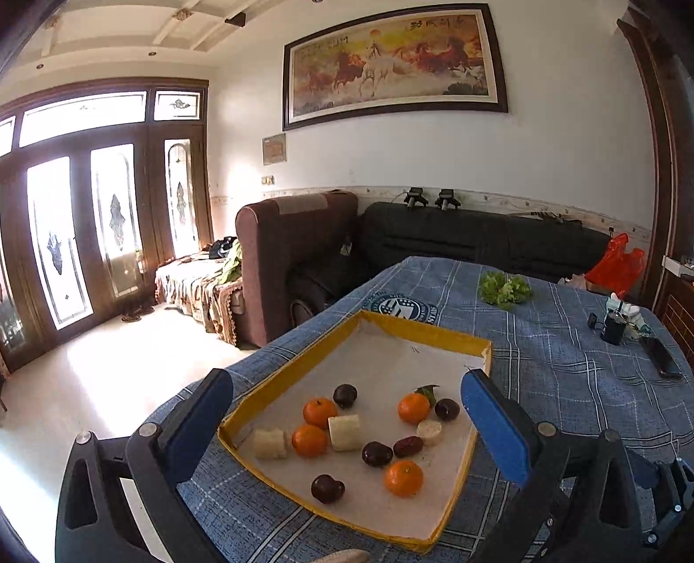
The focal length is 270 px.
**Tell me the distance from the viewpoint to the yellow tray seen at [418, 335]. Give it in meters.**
0.418 meters

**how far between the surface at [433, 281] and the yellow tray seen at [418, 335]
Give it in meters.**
0.287 meters

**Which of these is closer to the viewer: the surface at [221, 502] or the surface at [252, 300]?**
The surface at [221, 502]

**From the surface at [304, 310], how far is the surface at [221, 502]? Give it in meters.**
1.378 meters

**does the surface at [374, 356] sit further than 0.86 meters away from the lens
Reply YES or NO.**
NO

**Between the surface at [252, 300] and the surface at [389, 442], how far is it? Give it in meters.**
1.394 meters

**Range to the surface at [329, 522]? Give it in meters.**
0.161 meters

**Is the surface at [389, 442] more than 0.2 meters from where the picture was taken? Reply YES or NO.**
YES

